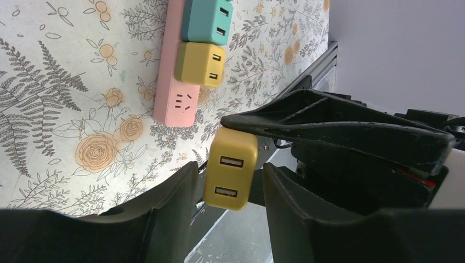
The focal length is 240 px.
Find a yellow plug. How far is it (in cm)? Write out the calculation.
Location: (234, 144)
Edge pixels: (207, 164), (253, 174)
Apparent span = sqrt((253 - 207)**2 + (174 - 164)**2) = 47 px
True span ~ 2.6 cm
Distance = focal length * true span / apparent span = 240 * 2.6 / 47 = 13.3 cm
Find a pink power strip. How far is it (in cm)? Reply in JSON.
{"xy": [176, 95], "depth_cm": 26.0}
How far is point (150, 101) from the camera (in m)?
0.267
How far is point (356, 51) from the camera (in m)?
0.698
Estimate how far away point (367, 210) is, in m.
0.159
